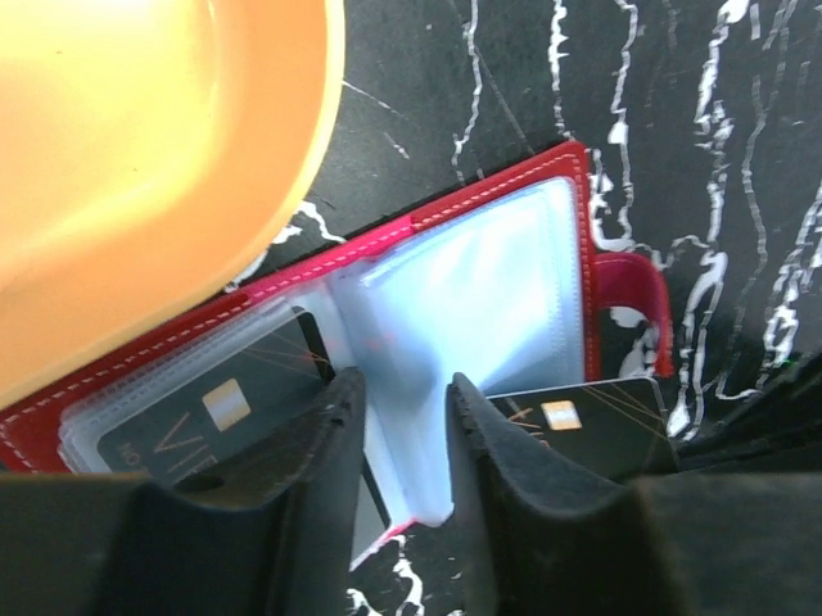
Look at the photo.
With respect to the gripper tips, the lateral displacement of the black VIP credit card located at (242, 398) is 3.6 cm to the left.
